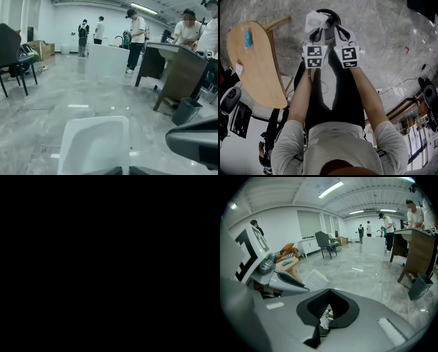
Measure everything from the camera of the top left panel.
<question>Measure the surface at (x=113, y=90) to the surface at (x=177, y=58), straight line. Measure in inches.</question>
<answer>I'd say 35.0 in.</answer>
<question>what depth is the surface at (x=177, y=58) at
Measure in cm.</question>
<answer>Somewhere near 81.2 cm.</answer>
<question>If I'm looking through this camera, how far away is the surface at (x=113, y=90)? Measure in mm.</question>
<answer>Estimated at 1408 mm.</answer>
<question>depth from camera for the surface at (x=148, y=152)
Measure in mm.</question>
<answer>Somewhere near 526 mm.</answer>
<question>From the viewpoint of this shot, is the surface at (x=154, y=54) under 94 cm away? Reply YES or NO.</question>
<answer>NO</answer>
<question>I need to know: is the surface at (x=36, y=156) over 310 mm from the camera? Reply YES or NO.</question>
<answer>YES</answer>
